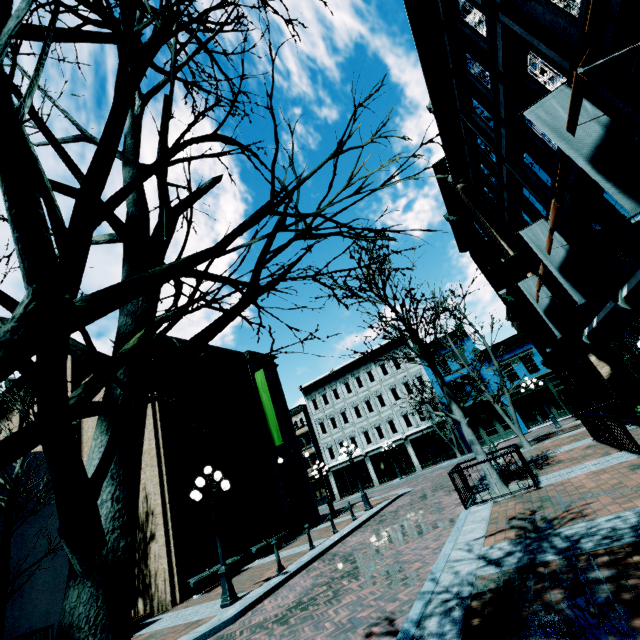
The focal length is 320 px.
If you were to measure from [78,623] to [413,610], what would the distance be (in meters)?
5.18

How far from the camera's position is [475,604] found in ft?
13.8

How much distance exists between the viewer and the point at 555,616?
3391mm

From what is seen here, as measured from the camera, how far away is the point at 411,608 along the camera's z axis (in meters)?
5.04

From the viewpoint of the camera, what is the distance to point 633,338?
33.2 feet

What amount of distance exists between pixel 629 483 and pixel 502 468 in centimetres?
844

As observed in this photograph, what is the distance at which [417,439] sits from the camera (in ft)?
109

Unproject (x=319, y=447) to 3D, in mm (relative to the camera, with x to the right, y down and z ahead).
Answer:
(-64, 16411, 41188)

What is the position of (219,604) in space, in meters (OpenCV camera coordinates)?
(-2.95, 8.34, 9.38)

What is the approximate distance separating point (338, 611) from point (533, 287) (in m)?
14.1

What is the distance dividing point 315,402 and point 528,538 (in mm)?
35802

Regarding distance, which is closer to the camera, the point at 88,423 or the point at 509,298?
the point at 88,423

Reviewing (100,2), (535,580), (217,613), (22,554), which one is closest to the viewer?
(100,2)

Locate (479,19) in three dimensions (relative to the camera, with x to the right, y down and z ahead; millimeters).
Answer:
(4050, -7630, 8125)

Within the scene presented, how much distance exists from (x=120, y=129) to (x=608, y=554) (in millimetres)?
6572

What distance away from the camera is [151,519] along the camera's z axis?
1338 centimetres

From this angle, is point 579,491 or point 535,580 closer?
point 535,580

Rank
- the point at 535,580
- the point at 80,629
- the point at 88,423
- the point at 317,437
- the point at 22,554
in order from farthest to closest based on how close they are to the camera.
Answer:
the point at 317,437
the point at 88,423
the point at 22,554
the point at 535,580
the point at 80,629

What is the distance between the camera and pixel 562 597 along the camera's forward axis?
12.0ft

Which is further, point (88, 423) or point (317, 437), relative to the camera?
point (317, 437)

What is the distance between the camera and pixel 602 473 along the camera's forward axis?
25.4ft

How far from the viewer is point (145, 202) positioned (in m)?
2.86

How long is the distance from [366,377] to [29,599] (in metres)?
30.6
